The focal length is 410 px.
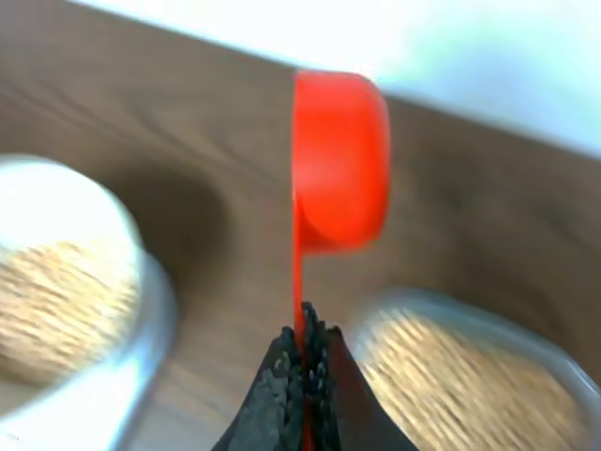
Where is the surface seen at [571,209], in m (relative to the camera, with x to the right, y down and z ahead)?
(0.249, -0.015, 0.374)

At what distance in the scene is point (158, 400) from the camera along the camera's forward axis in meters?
0.31

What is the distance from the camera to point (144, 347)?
0.999 feet

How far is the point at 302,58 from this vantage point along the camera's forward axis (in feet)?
1.38

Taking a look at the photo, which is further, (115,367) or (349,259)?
(349,259)

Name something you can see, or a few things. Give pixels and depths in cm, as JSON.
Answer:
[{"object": "scoop", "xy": [339, 158], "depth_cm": 11.0}]

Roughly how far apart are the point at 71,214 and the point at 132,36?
0.791 feet

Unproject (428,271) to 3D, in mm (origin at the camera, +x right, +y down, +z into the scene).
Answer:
(110, 39, 352)

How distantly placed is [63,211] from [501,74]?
37.9 centimetres

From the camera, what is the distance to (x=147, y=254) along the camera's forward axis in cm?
34.2

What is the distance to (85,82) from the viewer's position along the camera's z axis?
41.9 cm

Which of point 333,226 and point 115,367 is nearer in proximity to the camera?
point 333,226

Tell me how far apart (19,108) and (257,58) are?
249 mm

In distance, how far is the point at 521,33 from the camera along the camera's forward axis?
12.43 inches

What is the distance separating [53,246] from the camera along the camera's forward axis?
0.31m

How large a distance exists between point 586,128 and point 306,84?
1.213 ft

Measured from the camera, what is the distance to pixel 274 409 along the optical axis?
0.07m

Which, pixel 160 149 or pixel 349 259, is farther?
pixel 160 149
